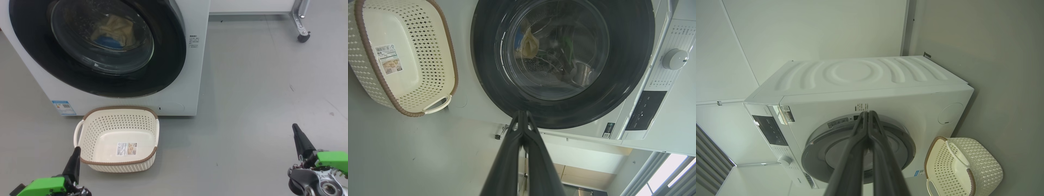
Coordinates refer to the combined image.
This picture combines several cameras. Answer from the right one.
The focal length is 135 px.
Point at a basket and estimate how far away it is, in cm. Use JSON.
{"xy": [984, 163], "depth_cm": 41.8}
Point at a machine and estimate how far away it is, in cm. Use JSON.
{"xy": [886, 106], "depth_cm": 46.1}
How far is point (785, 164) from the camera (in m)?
0.536
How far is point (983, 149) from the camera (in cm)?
46.7
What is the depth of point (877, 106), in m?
0.457
